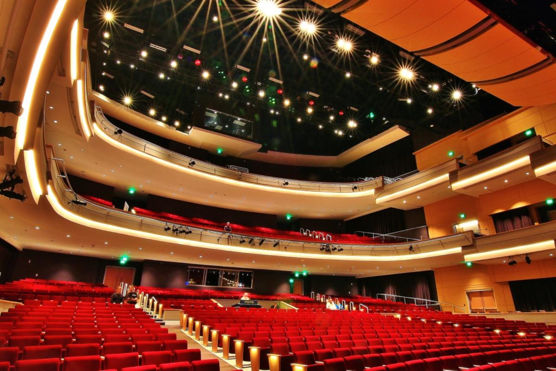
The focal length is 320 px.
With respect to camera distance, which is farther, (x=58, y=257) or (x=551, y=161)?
(x=58, y=257)

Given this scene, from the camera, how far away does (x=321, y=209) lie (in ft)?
57.7

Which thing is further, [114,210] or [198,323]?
[114,210]

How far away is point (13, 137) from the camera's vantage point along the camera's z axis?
11.7ft

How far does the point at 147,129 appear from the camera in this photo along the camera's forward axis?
14930 millimetres

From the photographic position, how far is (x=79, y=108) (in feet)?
26.9

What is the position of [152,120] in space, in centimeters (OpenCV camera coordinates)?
(-565, -293, 1434)

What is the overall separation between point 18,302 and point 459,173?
13968 millimetres

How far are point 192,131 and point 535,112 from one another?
13730mm

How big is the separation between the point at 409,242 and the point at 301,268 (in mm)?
5267

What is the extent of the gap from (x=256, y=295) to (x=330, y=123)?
8025mm

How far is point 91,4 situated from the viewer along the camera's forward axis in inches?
333

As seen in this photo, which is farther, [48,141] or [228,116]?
[228,116]

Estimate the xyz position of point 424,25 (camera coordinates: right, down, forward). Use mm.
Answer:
(1820, -1986, 3947)

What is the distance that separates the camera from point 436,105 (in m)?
11.3

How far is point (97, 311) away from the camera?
20.3ft

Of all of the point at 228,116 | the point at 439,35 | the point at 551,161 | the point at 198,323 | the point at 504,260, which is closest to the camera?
the point at 439,35

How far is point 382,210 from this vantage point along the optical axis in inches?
681

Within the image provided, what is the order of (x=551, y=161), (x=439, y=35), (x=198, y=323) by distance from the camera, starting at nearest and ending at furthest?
(x=439, y=35) < (x=198, y=323) < (x=551, y=161)

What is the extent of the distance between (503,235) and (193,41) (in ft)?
39.7

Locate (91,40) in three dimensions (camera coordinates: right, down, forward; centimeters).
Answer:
(-566, -440, 966)

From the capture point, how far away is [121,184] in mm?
14312

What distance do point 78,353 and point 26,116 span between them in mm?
3349
